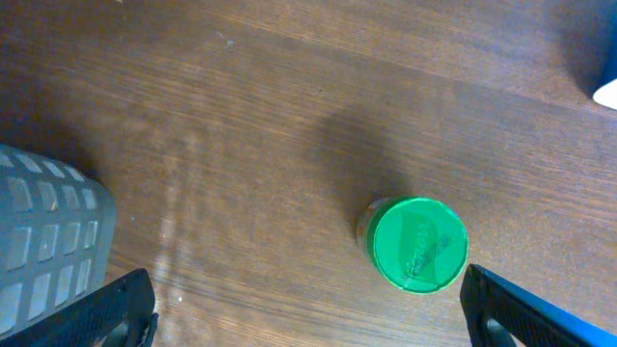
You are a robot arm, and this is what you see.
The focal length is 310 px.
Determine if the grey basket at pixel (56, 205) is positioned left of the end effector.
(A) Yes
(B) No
(A)
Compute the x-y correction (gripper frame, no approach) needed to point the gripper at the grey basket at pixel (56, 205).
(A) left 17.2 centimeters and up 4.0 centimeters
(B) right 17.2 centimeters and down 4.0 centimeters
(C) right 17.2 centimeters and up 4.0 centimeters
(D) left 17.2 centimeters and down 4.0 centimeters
(D)
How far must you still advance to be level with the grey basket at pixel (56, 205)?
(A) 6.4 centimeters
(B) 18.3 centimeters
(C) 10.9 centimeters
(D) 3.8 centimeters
(C)
